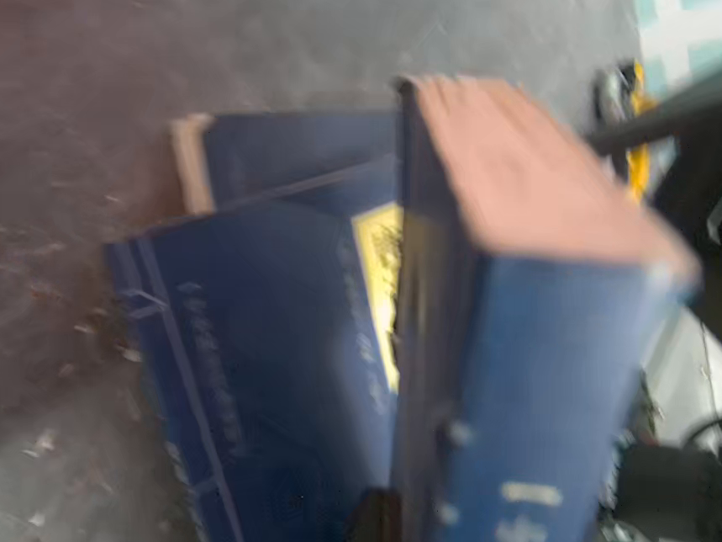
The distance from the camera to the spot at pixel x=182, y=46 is 0.169 metres.
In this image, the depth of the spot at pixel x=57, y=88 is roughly 0.139 metres.
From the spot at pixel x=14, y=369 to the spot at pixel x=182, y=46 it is 0.098 metres.
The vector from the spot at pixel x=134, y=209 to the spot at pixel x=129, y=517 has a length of 0.078 metres.
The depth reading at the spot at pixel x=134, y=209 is 0.151 metres.
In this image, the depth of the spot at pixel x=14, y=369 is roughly 0.123 metres.
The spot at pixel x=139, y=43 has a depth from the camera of 0.158 metres.
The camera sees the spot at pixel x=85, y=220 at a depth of 0.141 metres.
